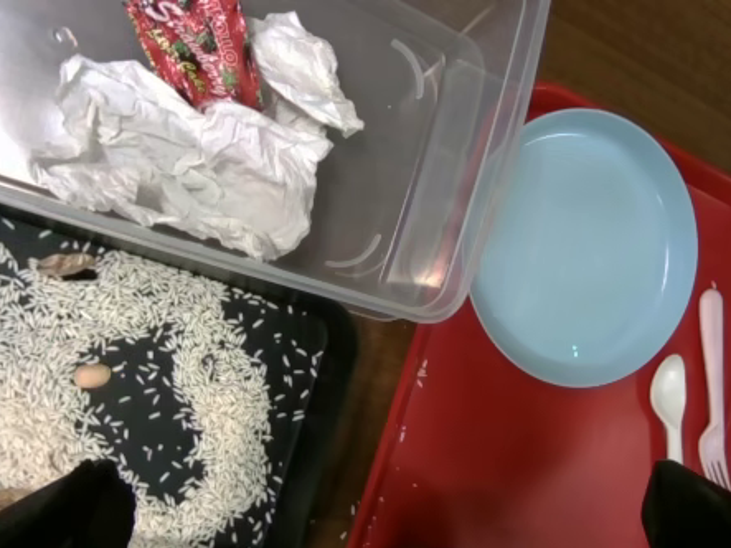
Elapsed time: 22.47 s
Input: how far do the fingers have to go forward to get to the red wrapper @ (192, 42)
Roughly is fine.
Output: 229mm or so.
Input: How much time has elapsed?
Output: 22.47 seconds have elapsed.
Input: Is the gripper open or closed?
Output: The gripper is open, with its two dark fingers far apart at the bottom corners.
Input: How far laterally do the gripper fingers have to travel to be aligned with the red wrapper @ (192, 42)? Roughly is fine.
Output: 100mm to the left to line up with the red wrapper @ (192, 42).
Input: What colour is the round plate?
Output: The round plate is light blue.
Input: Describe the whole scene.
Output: A clear plastic bin holding crumpled white paper and a shiny printed packet sits at the top, above a black tray scattered with what looks like rice. To the right, another tray holds a round plate with a plastic spoon and fork beside it. The trays and bin rest on a brown wood-like surface.
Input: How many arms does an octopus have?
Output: An octopus has eight arms.
